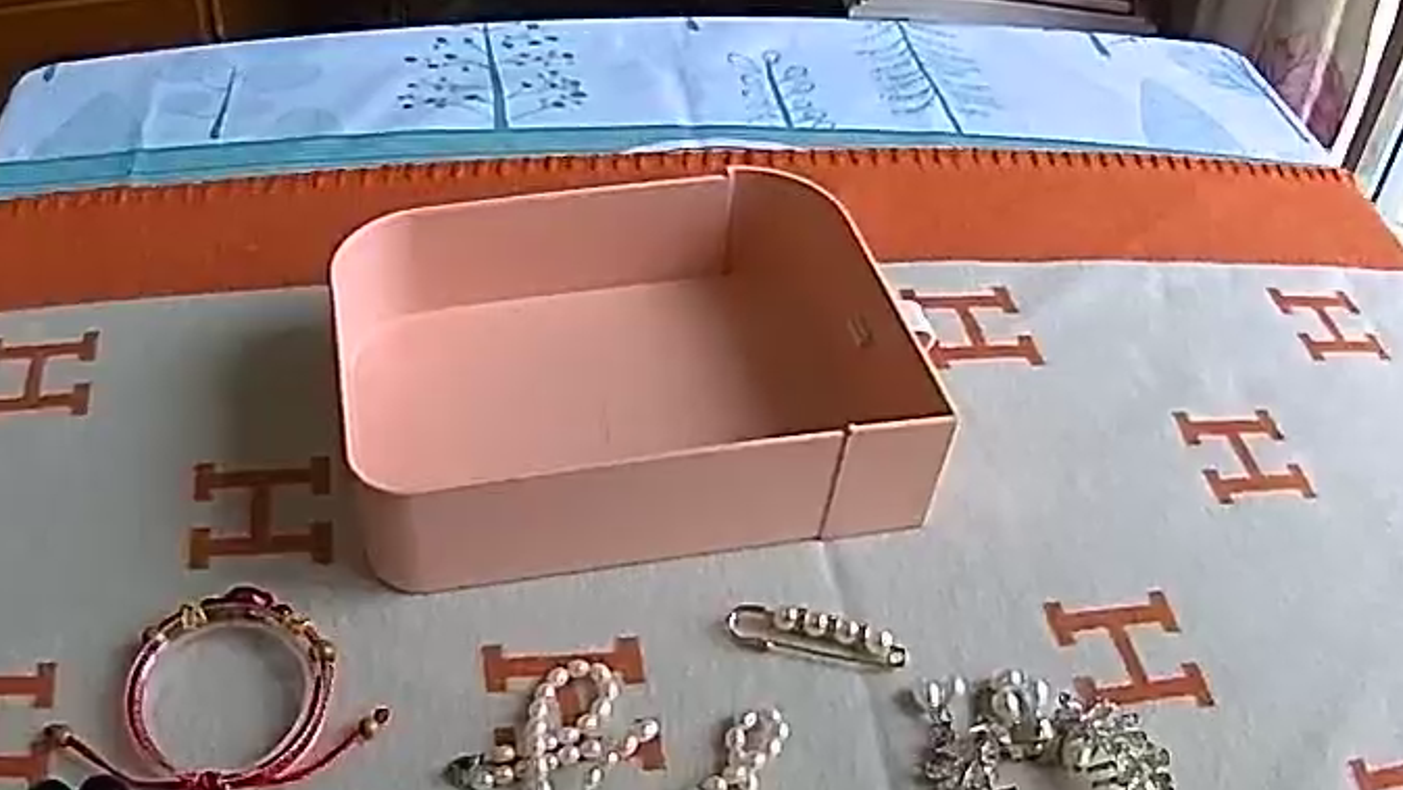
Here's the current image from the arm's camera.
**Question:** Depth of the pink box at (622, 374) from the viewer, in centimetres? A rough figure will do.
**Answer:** It's roughly 44 centimetres from the lens.

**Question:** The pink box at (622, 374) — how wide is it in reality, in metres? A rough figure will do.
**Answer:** Approximately 0.19 metres.

